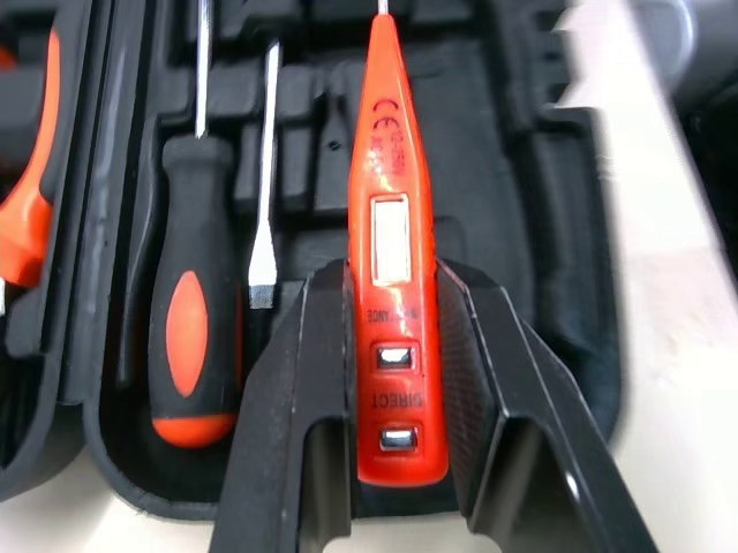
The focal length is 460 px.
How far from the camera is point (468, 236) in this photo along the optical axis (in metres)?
0.142

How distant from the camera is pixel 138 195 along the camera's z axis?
13.0 centimetres

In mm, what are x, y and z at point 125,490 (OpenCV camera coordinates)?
(-56, 49, 102)

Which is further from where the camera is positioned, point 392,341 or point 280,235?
point 280,235

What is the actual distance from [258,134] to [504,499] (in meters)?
0.120

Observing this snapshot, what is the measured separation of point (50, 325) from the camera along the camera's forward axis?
0.377ft

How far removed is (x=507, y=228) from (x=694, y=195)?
0.092 meters

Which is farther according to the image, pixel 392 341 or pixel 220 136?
pixel 220 136

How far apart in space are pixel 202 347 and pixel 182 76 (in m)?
0.087

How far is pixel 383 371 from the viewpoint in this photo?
0.275 feet

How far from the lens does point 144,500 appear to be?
0.101 metres

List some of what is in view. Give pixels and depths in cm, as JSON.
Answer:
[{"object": "orange voltage tester pen", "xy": [392, 230], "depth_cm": 9.4}]

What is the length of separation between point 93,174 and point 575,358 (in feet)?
0.467

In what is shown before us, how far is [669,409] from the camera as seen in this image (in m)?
0.152

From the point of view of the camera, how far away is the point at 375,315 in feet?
0.287

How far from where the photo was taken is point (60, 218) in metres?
0.122

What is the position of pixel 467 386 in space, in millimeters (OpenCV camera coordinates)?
(15, 17, 68)
